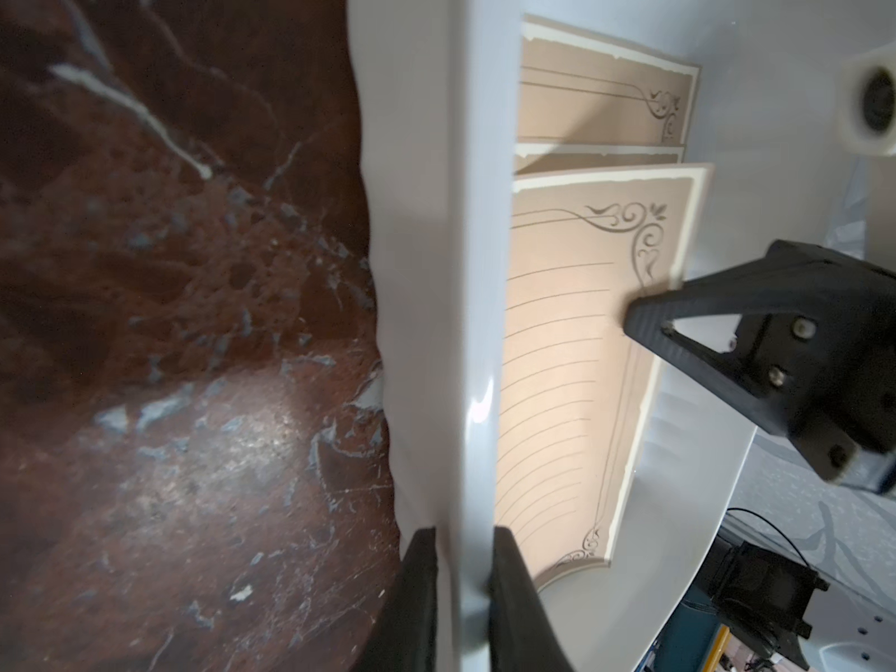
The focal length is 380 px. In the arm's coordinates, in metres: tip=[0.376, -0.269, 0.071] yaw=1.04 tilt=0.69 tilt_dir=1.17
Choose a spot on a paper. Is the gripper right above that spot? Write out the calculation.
Paper: pixel (601, 227)
Spot straight below the gripper: (362, 433)
Offset right in the image: about 0.104 m
Offset up in the image: about 0.061 m
Image right, in the arm's axes = (cos(yaw), sin(yaw)) = (cos(1.04), sin(1.04)) = (0.506, 0.862)
Image up, in the arm's axes = (-sin(yaw), cos(yaw)) = (-0.862, 0.506)
Move = offset right * image right + offset up * image up = 0.104 * (0.506, 0.862) + 0.061 * (-0.862, 0.506) = (0.000, 0.121) m
New position = tip + move = (0.376, -0.269) + (0.000, 0.121) = (0.376, -0.148) m
Distance to move = sqrt(0.000^2 + 0.121^2) = 0.121 m
Lined up (within 0.02 m)? 0.121 >= 0.02, so no
